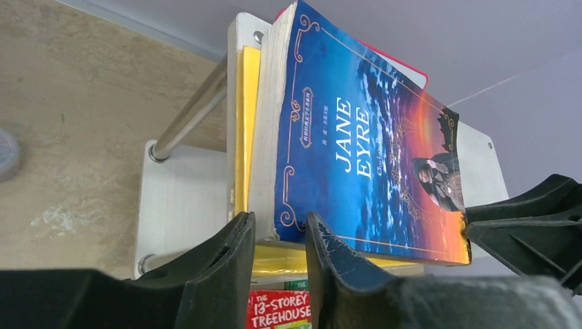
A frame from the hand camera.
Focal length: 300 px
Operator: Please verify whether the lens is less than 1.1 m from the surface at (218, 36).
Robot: Yes.
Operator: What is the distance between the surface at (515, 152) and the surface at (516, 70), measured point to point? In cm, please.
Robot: 21.6 cm.
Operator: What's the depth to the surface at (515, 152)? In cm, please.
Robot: 76.6 cm.
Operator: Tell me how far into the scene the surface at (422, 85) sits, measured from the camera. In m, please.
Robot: 0.670 m.
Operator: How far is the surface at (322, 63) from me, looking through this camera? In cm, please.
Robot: 18.8 cm.
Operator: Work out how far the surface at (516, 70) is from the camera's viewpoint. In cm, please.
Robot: 76.6 cm.
